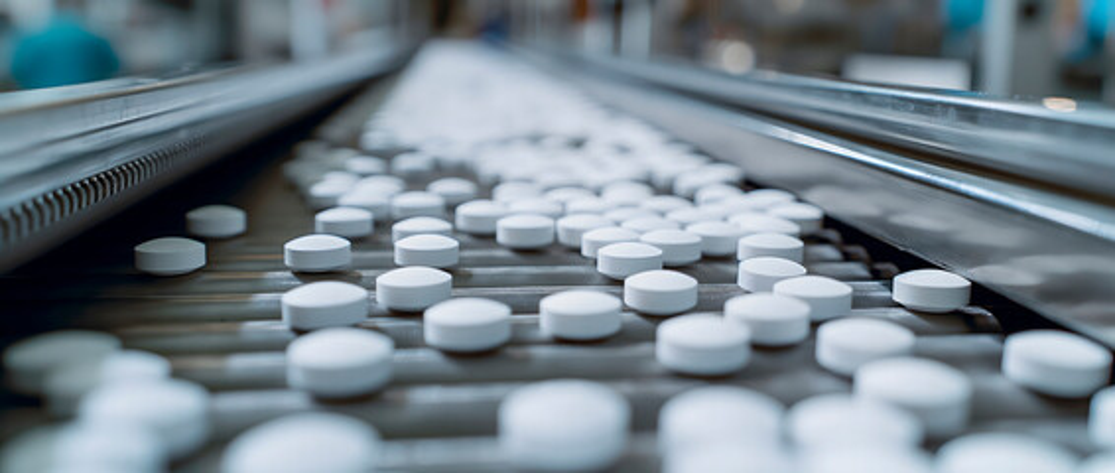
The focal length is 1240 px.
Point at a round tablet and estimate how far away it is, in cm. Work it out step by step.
Pixel: (850, 424)
Edges: (787, 420), (922, 430)
Span in the image = √((922 - 787)² + (430 - 420)²) = 135 px
Physical span ≈ 1.0 cm
Depth = focal length · physical span / span in the image = 1240 · 1.0 / 135 = 9.2 cm
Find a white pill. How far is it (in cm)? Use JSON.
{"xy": [154, 410], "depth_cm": 9.3}
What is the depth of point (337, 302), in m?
0.12
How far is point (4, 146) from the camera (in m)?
0.11
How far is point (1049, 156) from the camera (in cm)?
11.8
